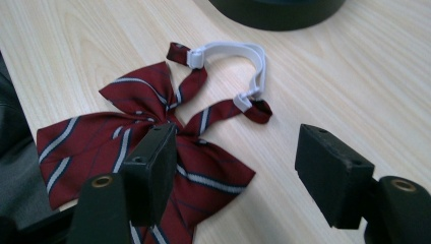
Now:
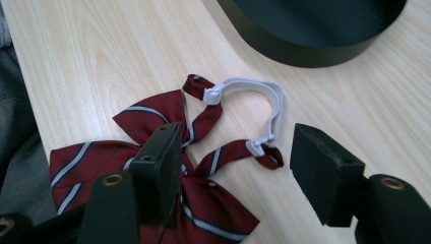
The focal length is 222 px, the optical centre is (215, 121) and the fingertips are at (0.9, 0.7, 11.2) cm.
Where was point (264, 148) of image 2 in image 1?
[251, 101]
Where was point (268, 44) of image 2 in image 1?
[246, 14]
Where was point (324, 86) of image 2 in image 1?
[304, 46]
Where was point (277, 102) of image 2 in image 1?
[260, 61]
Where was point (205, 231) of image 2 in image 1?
[200, 184]
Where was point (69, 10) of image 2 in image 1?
[51, 4]
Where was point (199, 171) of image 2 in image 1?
[189, 130]
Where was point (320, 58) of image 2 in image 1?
[296, 20]
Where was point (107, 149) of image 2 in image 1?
[95, 123]
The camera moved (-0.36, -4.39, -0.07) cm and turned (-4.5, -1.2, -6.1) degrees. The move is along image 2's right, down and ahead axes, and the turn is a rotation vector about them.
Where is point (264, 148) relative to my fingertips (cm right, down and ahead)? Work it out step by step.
In image 1: (251, 101)
Lens distortion: small
With the camera's turn undone = (251, 101) rotated by (4.5, 1.2, 6.1) degrees = (259, 87)
Disparity in y = 87 − 148 = -61 px
Pixels from centre = 87 − 121 = -34 px
Depth = (focal length × move down − pixels from centre × move ahead) / disparity = (222 × (-4.39) − (-34) × (-0.07)) / (-61) = (-974.58 − 2.38) / (-61) = -976.96 / (-61) = 16.0 cm
Right of the camera = (x − centre x) × depth / focal length = (264 − 215) × 16.0 / 222 = 3.5 cm
Down from the camera = (y − centre y) × depth / focal length = (148 − 121) × 16.0 / 222 = 1.9 cm
Offset = (right, down, depth) − fingertips = (3.5, 1.9, 16.0) − (0.9, 0.7, 11.2) = (2.6, 1.2, 4.8) cm
Between the fingers? no
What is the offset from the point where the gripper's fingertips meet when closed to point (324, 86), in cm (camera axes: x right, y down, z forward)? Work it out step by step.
In image 1: (304, 46)
Lens distortion: small
With the camera's turn undone = (304, 46) rotated by (4.5, 1.2, 6.1) degrees = (321, 36)
Disparity in y = 36 − 86 = -50 px
Pixels from centre = 36 − 121 = -85 px
Depth = (focal length × move down − pixels from centre × move ahead) / disparity = (222 × (-4.39) − (-85) × (-0.07)) / (-50) = (-974.58 − 5.95) / (-50) = -980.53 / (-50) = 19.6 cm
Right of the camera ≈ 9.8 cm
Down from the camera ≈ -3.1 cm
Offset = (right, down, depth) − fingertips = (9.8, -3.1, 19.6) − (0.9, 0.7, 11.2) = (8.9, -3.8, 8.4) cm
Between the fingers? no
